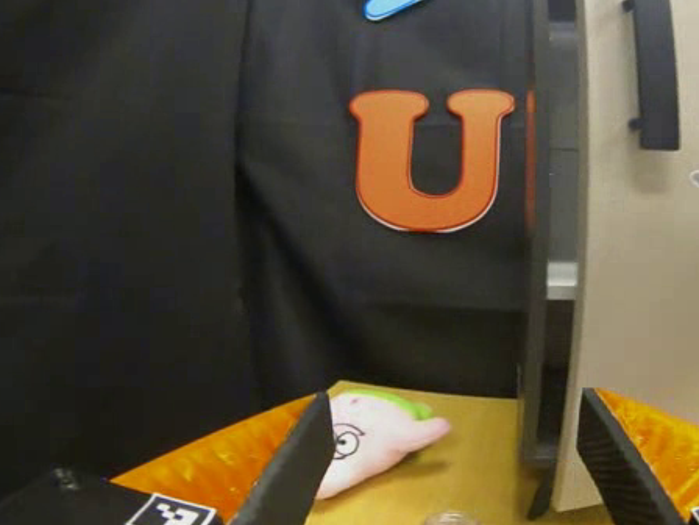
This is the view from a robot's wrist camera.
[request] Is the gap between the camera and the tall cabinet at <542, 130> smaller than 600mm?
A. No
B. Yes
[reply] B.
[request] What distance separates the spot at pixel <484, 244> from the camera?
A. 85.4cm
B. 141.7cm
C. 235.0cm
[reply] A.
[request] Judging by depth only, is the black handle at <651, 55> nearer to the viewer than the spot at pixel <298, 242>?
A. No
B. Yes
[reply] B.
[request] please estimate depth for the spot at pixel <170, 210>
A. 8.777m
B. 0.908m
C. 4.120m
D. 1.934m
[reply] B.
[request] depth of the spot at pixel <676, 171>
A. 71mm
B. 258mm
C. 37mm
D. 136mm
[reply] B.
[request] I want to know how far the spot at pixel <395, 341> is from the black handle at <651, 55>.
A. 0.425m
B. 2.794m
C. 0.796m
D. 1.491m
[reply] C.
